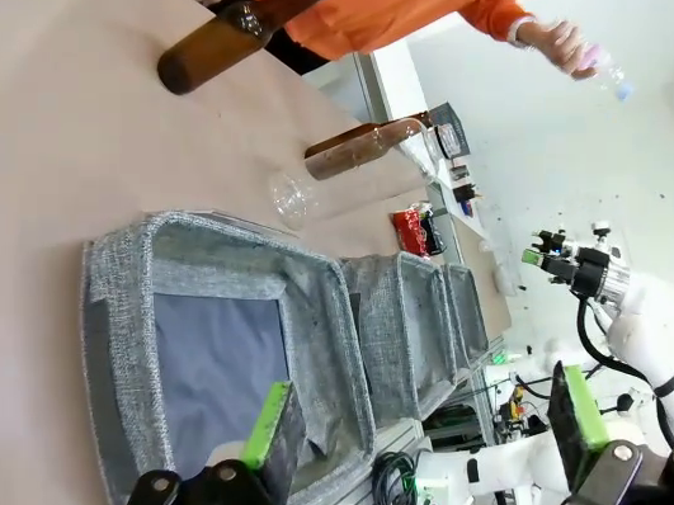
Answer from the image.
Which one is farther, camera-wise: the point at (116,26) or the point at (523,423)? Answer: the point at (523,423)
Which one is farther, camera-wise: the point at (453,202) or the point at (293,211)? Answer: the point at (453,202)
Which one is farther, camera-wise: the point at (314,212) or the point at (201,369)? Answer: the point at (314,212)
